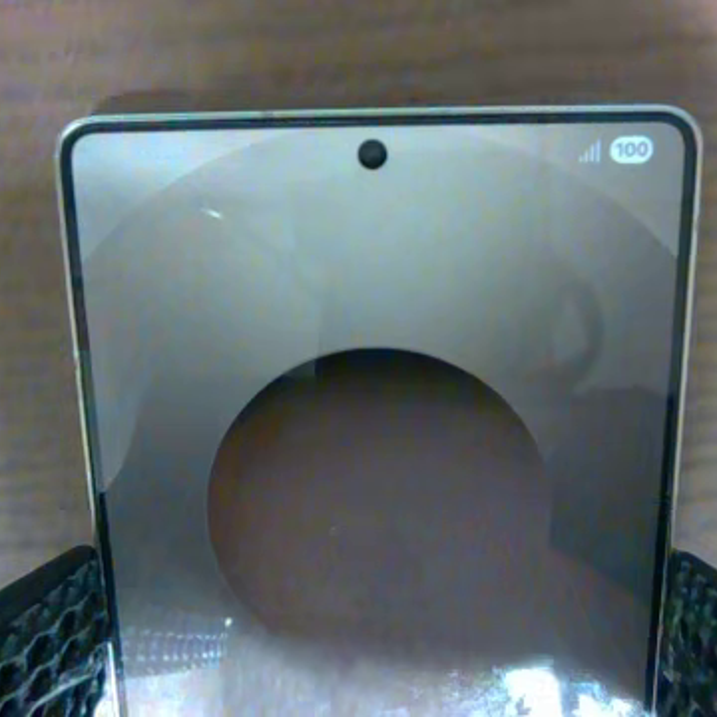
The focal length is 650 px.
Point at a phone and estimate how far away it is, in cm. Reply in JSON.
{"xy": [381, 285], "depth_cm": 7.9}
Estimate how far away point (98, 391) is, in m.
0.08
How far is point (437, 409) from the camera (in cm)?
8.3
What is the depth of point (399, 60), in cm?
8.6
